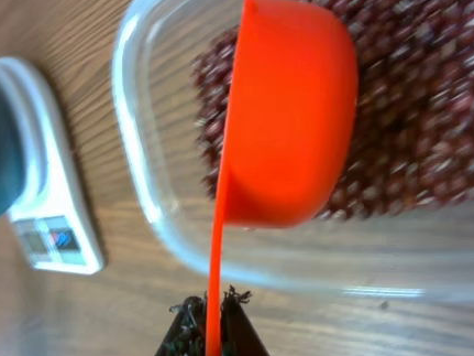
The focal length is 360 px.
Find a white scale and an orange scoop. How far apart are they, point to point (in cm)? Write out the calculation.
White scale: at (48, 213), depth ≈ 34.9 cm
Orange scoop: at (295, 66), depth ≈ 9.7 cm
Difference across the image ≈ 19.7 cm
Depth difference = 34.9 - 9.7 = 25.2 cm
Total distance = √(difference across the image² + depth difference²) = √(19.7² + 25.2²) = 32.0 cm
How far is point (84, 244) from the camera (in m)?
0.326
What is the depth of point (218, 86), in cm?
16.5
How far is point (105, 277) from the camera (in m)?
0.352
